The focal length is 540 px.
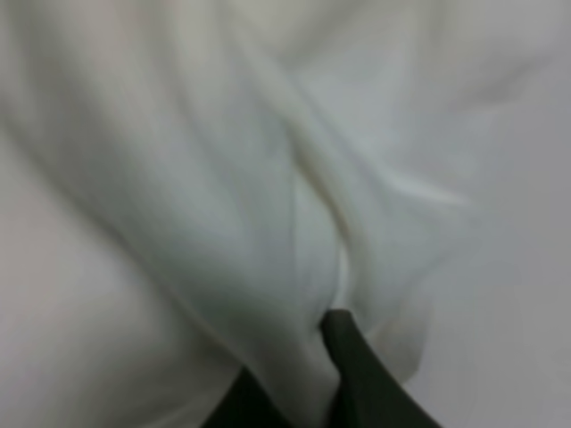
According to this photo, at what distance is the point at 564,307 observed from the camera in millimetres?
121

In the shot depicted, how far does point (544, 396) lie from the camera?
9.8cm

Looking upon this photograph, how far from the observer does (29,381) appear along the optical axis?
90mm

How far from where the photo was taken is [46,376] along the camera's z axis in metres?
0.091

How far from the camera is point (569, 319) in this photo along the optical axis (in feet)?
0.399

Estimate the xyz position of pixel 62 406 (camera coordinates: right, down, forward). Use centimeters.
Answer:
(-3.7, 3.2, 9.2)

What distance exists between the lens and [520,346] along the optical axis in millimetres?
105

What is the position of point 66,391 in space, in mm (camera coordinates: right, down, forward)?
(-37, 30, 93)

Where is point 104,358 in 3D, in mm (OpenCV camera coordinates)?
(-33, 26, 101)

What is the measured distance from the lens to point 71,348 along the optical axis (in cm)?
9.8

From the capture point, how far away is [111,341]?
3.99 inches

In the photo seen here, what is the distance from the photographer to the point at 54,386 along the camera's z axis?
91 millimetres
